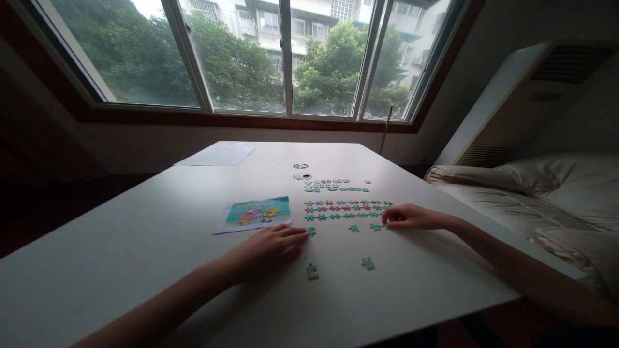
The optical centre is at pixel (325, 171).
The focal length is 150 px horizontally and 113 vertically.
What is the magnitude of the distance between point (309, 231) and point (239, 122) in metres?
1.613

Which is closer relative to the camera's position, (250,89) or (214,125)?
(214,125)

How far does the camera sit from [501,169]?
1.357 m

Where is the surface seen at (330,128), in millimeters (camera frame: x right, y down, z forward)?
(55, -610, 1595)

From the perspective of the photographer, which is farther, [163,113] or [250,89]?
[250,89]

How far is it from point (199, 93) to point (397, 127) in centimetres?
202.6

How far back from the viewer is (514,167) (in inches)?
55.66

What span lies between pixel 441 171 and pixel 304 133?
55.83 inches

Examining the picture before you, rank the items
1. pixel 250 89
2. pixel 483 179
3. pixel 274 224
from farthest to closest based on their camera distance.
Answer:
1. pixel 250 89
2. pixel 483 179
3. pixel 274 224

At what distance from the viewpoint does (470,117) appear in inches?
58.30

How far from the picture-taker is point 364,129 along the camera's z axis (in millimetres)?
1671

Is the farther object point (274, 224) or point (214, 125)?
point (214, 125)

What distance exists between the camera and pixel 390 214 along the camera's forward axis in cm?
33.3

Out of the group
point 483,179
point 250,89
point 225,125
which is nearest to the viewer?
point 483,179

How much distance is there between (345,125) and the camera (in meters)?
1.566

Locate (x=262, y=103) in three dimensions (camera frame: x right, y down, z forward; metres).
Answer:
(-2.622, -3.757, 6.255)

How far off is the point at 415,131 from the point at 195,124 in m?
2.472

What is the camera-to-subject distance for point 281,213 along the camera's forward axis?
0.348 metres

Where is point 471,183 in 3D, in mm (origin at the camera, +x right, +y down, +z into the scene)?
(1221, 137, 1244)

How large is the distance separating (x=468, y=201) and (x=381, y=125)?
3.958ft

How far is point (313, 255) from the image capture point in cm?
25.5

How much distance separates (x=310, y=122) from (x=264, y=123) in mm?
444

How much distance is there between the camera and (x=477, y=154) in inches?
60.34
